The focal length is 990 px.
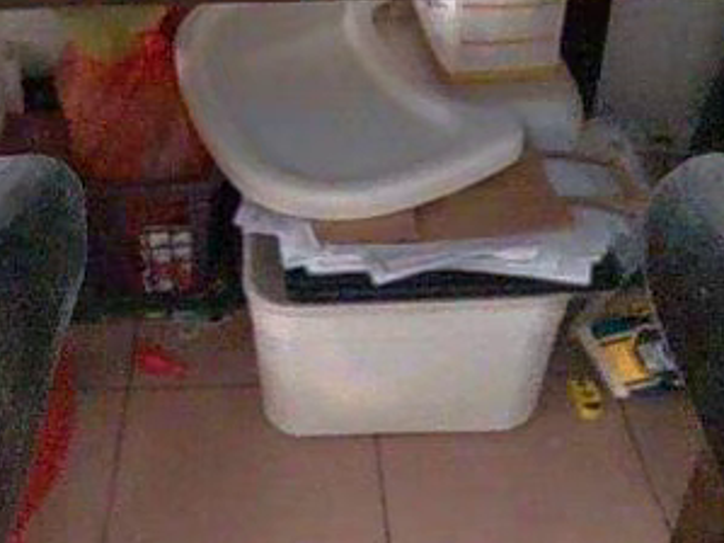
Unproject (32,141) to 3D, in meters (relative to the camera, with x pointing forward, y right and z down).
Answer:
(1.099, -0.376, -0.148)

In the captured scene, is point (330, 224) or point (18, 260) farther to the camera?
point (330, 224)

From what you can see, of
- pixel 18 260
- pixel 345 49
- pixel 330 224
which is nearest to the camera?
pixel 18 260

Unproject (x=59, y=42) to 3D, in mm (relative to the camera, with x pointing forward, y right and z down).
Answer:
(1082, -344, -260)

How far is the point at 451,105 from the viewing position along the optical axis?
1.028m

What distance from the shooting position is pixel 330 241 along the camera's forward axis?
94.5 cm

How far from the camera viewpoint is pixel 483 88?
1072 mm

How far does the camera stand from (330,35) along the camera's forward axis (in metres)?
1.140

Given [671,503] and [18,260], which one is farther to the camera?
[671,503]

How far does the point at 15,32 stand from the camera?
42.36 inches

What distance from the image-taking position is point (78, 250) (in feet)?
0.329

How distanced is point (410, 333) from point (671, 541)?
12.66 inches

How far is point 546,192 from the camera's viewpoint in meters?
1.004

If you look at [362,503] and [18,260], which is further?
[362,503]

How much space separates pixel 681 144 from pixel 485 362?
0.535m

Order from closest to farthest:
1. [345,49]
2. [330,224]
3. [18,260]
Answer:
[18,260], [330,224], [345,49]

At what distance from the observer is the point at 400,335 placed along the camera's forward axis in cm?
98.4

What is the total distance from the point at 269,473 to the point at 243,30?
50.2 cm

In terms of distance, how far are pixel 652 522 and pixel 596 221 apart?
0.309 m

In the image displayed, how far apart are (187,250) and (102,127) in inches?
7.27

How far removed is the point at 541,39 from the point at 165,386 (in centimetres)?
57.6

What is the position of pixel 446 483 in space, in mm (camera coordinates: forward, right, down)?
(1062, 87, 217)

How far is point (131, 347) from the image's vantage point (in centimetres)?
118.2
